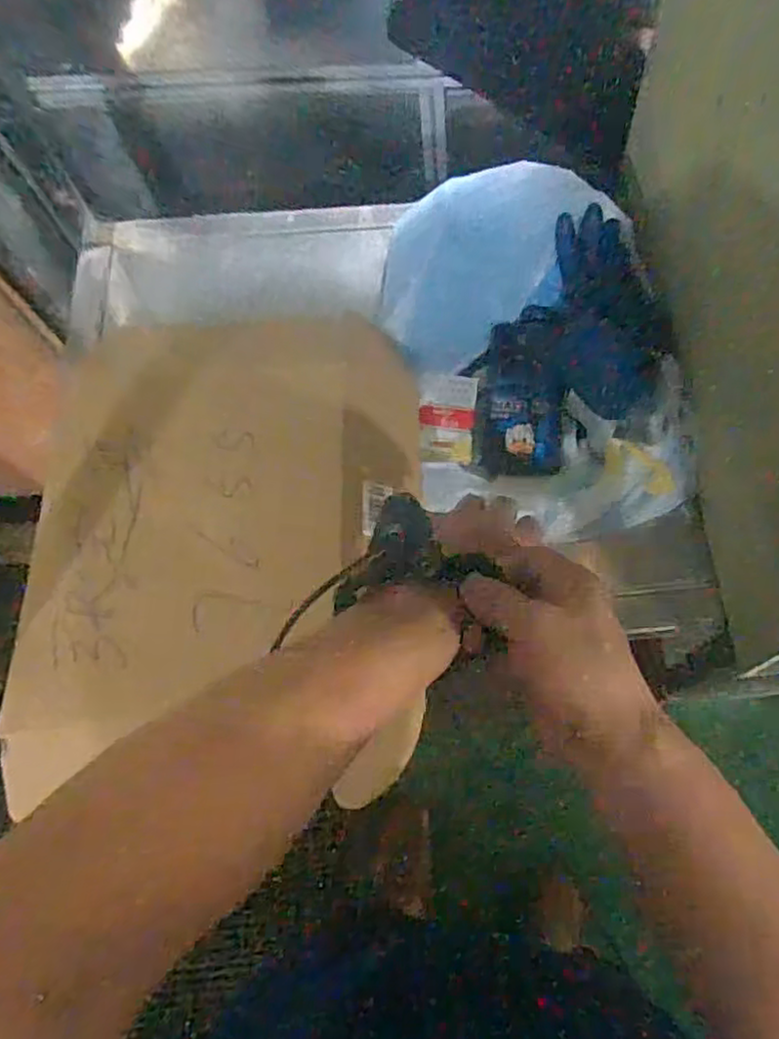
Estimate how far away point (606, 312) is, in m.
0.698
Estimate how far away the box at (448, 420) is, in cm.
67.8
